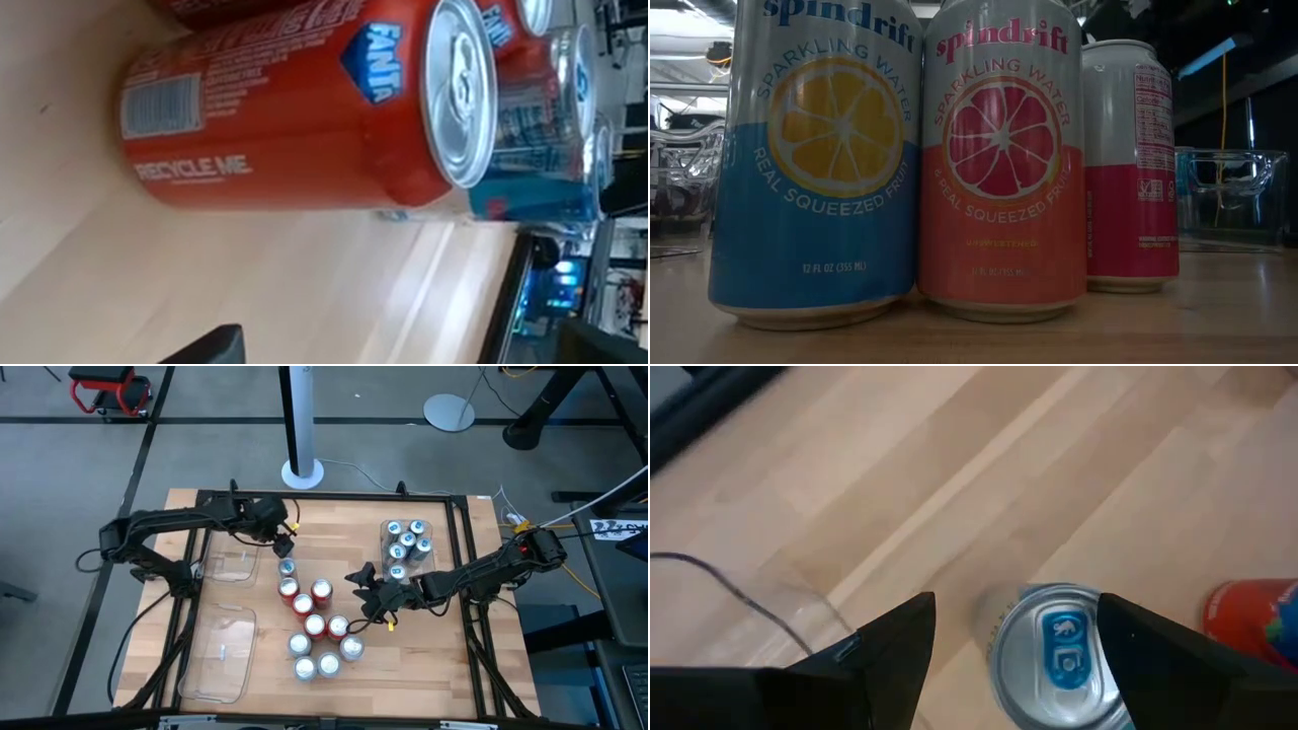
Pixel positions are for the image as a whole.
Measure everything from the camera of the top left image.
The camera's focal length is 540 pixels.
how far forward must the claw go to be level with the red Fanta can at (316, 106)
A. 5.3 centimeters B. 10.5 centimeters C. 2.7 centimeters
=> A.
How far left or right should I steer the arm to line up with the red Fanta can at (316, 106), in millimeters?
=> Left: 18 millimeters
